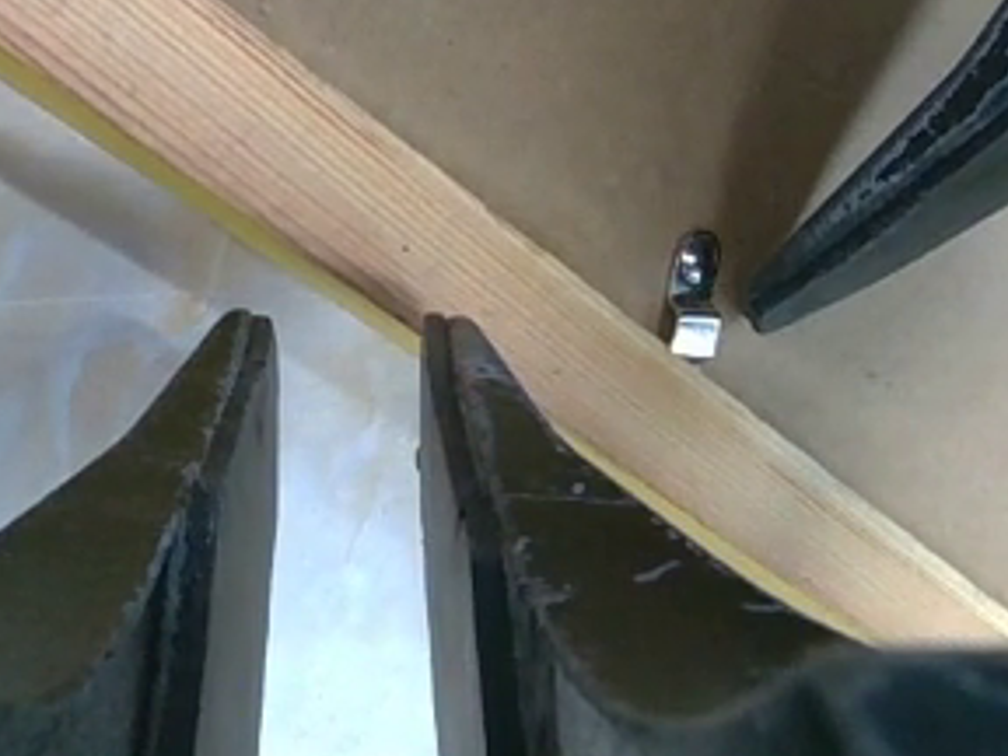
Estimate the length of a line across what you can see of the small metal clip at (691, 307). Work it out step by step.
Real size ≈ 1.5 cm
Endpoints: (691, 232), (691, 358)
Size in the image = 358 - 232 = 126 px
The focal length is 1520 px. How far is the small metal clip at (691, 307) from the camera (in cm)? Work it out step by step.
Distance from the camera = focal length * real size / size in the image = 1520 * 1.5 / 126 = 18.1 cm
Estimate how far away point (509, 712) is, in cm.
7.2
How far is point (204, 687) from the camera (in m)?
0.082
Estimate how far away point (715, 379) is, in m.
0.189
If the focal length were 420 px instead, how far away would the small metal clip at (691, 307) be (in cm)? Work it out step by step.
Distance from the camera = focal length * real size / size in the image = 420 * 1.5 / 126 = 5.0 cm
